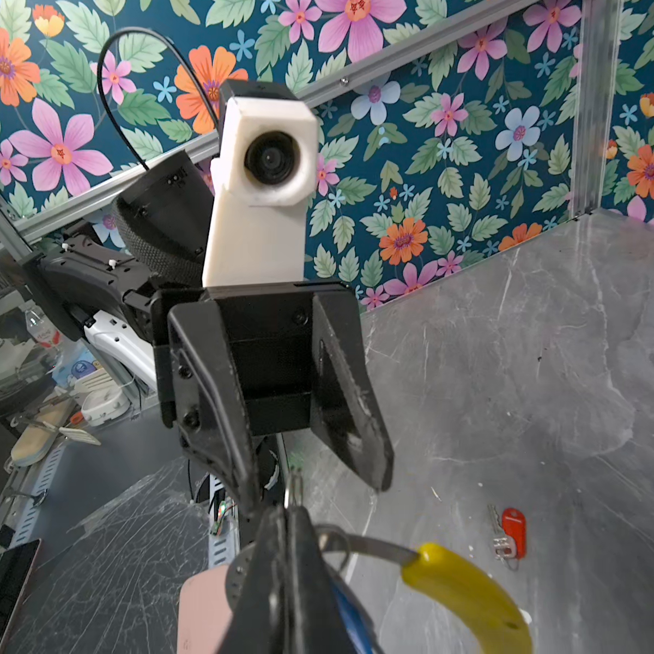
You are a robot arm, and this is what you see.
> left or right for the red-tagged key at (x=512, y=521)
Right.
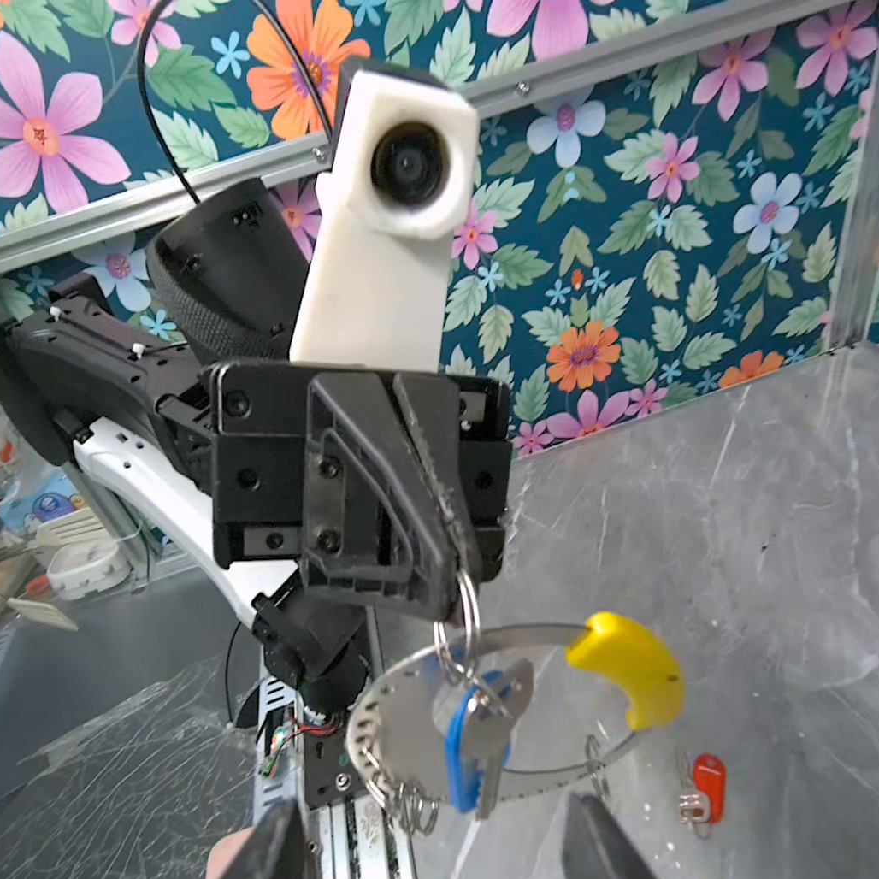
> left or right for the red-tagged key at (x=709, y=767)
Right.
